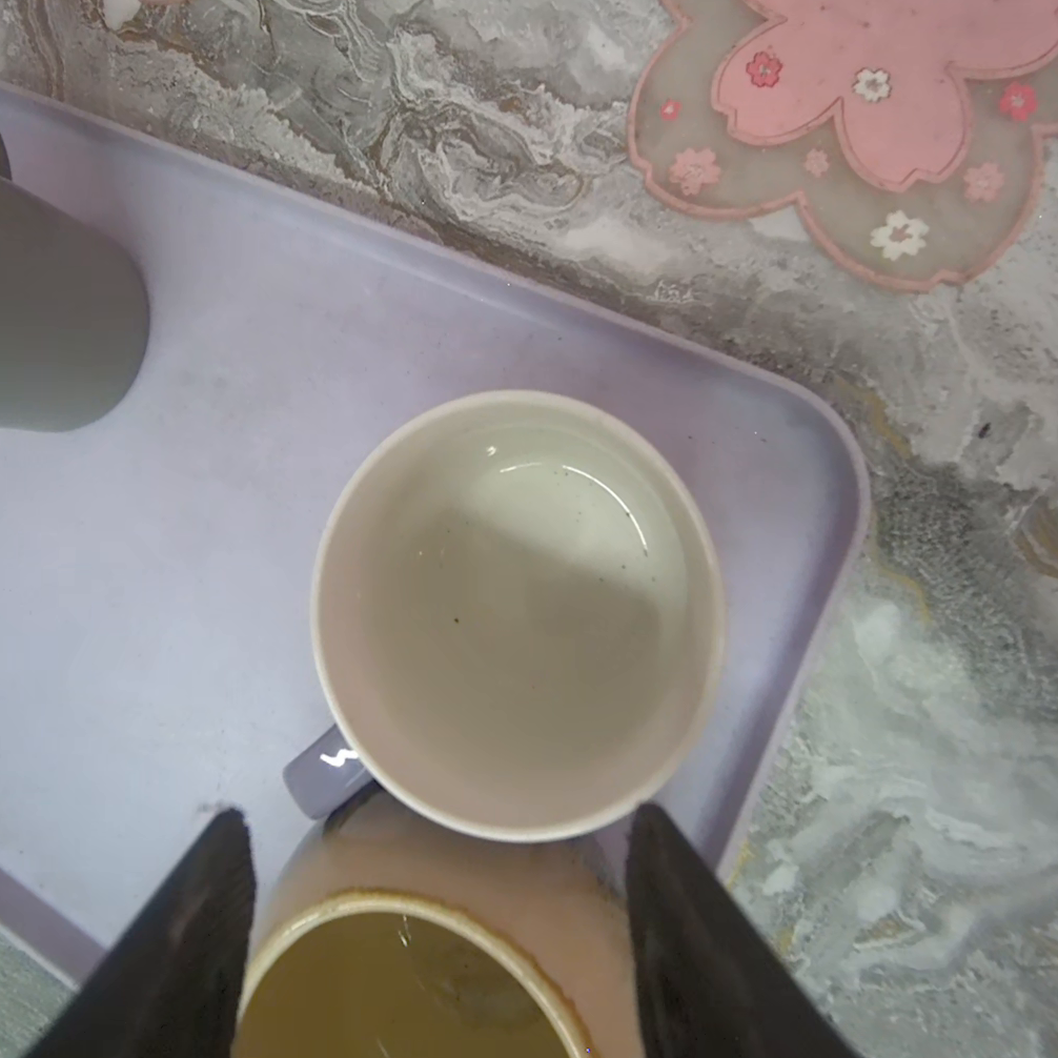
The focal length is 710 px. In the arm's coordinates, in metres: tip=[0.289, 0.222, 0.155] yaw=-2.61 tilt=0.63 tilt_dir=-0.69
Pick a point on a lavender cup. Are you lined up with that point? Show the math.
Lavender cup: at (328, 776)
Going straight down, the gripper lands at: (528, 671)
Offset right in the image ≈ -0.041 m
Offset up in the image ≈ -0.014 m
Image right, in the arm's axes = (cos(yaw), sin(yaw)) = (cos(-2.61), sin(-2.61)) = (-0.862, -0.507)
Image up, in the arm's axes = (-sin(yaw), cos(yaw)) = (0.507, -0.862)
Move = offset right × image right + offset up × image up = -0.041 × (-0.862, -0.507) + (-0.014) × (0.507, -0.862) = (0.028, 0.033) m
New position = tip + move = (0.289, 0.222) + (0.028, 0.033) = (0.317, 0.255) m
Length of the move = √(0.028² + 0.033²) = 0.043 m
Lined up (within 0.02 m)? 0.043 ≥ 0.02, so no
